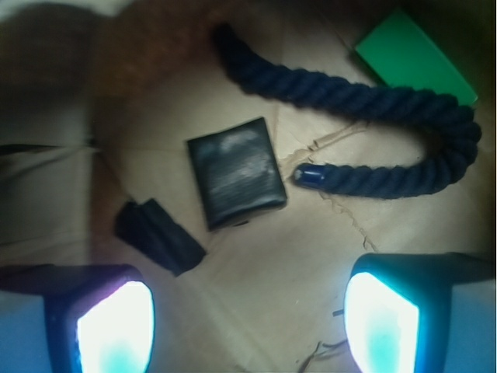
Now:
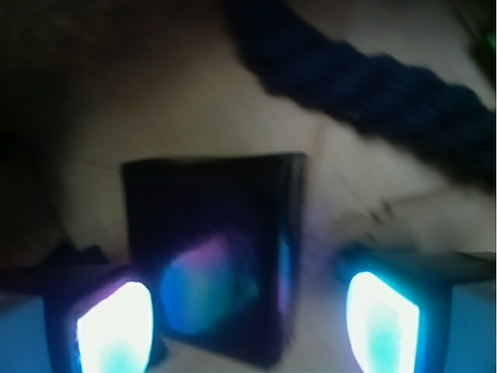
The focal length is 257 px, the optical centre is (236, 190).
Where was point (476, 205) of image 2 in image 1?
[363, 135]
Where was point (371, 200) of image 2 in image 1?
[308, 142]
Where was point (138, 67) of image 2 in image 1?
[169, 88]
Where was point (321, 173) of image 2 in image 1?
[279, 132]
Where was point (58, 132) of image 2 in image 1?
[119, 132]
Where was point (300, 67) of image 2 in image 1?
[260, 79]
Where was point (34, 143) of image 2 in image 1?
[101, 141]
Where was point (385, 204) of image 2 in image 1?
[314, 141]
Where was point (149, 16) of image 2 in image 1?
[172, 59]
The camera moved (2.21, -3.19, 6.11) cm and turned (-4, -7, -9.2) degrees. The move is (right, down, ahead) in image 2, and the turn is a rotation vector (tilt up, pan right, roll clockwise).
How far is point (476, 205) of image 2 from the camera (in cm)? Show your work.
In image 1: (363, 135)
Lens distortion: too large to triangulate
Depth by eye ≈ 7.0 cm
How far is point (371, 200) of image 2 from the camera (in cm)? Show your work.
In image 1: (308, 142)
Lens distortion: small
Without the rotation = (308, 142) rotated by (4, 7, 9.2) degrees = (353, 136)
Disparity in y = 136 - 200 = -64 px
Pixels from centre = 136 - 190 = -54 px
Depth = (focal length × move down - pixels from centre × move ahead) / disparity = (257 × (-3.19) - (-54) × 6.11) / (-64) = (-819.83 - (-329.94)) / (-64) = -489.89 / (-64) = 7.7 cm
